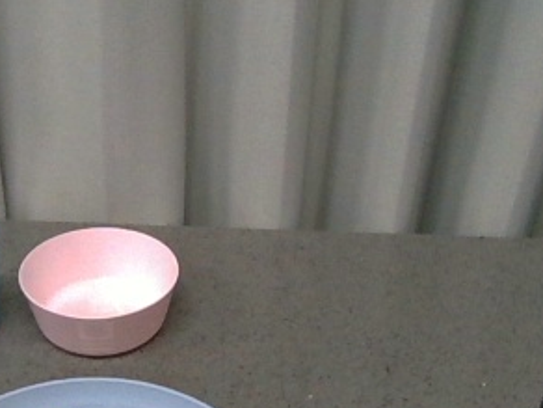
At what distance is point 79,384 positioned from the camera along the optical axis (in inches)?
17.88

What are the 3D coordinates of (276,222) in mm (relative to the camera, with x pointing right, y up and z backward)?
(3, -18, -715)

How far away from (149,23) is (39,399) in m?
0.321

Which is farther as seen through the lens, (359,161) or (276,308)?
(359,161)

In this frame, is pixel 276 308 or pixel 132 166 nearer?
pixel 276 308

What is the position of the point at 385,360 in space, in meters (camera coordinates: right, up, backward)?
(0.081, -0.114, -0.551)

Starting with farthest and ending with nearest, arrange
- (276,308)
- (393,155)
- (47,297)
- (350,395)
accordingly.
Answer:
(393,155)
(276,308)
(47,297)
(350,395)

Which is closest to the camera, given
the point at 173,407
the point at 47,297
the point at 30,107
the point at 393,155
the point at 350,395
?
the point at 173,407

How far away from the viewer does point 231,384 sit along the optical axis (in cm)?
51.3

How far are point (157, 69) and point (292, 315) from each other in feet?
0.777

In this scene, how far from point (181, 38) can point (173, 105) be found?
2.35 inches

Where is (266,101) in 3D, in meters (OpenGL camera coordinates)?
(-0.006, 0.089, -0.658)

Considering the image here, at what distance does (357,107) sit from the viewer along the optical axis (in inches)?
27.39

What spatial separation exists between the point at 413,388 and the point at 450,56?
12.01 inches

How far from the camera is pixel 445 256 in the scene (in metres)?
0.695

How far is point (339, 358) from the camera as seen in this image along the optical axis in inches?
21.58

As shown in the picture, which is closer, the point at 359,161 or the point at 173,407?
the point at 173,407

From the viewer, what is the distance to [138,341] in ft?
1.739

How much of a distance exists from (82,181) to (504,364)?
15.18 inches

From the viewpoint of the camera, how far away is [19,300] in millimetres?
576

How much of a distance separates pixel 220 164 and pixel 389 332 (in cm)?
22.5

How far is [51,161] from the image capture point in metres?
0.667

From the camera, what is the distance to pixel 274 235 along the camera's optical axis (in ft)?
2.302
